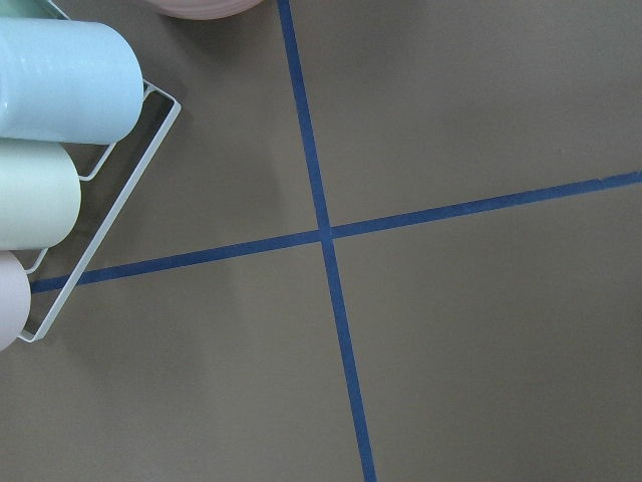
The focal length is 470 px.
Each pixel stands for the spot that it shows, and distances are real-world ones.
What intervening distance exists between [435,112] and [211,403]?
307 millimetres

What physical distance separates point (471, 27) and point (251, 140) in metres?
0.21

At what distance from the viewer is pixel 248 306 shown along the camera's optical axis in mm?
390

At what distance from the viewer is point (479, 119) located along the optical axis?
39.4cm

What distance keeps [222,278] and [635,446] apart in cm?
37.6

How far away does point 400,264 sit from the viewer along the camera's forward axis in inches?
15.42

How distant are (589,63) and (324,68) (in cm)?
22.5

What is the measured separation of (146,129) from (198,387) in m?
0.22

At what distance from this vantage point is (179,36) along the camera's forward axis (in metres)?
0.39

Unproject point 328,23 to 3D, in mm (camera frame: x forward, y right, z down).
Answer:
(393, 6, -186)

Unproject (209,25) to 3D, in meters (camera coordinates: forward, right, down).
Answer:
(0.393, -0.095, -0.184)

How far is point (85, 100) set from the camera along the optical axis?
0.27 metres

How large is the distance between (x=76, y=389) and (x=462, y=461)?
328mm

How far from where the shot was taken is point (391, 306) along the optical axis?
39.1 cm

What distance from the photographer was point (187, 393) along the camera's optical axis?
389 millimetres

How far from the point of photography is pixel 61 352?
15.27 inches

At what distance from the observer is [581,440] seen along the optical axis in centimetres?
39.1

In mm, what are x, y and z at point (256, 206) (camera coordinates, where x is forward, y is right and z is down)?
(391, -55, -31)

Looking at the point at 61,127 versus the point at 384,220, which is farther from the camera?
the point at 384,220
